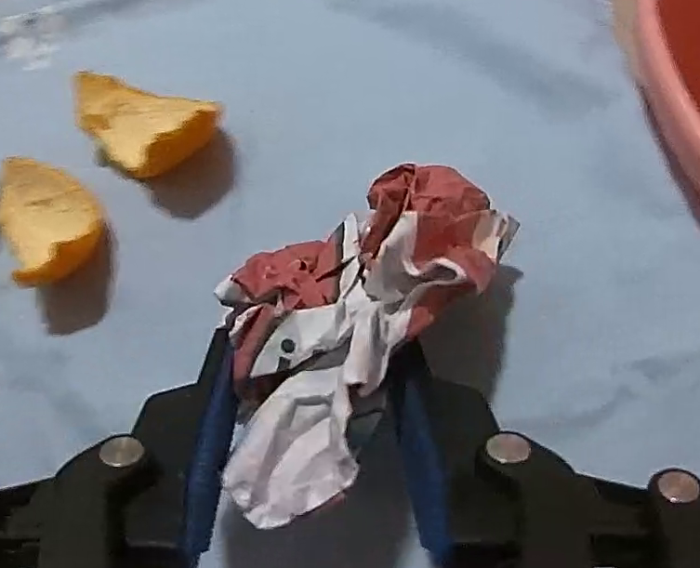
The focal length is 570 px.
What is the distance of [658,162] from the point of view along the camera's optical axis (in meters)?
0.145

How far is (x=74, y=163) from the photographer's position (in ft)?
0.692

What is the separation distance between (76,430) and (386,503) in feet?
0.305

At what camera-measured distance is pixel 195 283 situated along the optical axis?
0.566 ft

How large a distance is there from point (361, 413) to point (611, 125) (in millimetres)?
118

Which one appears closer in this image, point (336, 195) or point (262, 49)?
point (336, 195)

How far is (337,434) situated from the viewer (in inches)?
3.83

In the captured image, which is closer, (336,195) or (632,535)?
(632,535)

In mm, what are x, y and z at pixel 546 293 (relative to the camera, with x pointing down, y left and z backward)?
(3, -52, -146)

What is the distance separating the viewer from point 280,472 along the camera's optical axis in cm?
9.7

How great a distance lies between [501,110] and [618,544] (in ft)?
0.470

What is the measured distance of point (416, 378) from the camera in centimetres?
10.3

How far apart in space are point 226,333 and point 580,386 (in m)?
0.085

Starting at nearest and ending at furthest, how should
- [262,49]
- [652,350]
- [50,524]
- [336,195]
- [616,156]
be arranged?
[50,524], [652,350], [616,156], [336,195], [262,49]

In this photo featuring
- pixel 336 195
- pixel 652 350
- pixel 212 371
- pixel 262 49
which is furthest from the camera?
pixel 262 49

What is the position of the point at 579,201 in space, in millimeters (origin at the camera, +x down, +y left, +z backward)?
(-22, -66, -154)

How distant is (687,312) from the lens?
0.127m

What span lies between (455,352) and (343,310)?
1.83 inches

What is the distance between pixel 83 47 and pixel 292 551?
0.826 feet

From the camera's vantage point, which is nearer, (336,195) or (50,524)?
(50,524)

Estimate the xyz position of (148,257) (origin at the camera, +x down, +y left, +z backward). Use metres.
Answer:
(-0.008, 0.066, -0.181)

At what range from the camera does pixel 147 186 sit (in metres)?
0.196

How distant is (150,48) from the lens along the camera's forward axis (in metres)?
0.236
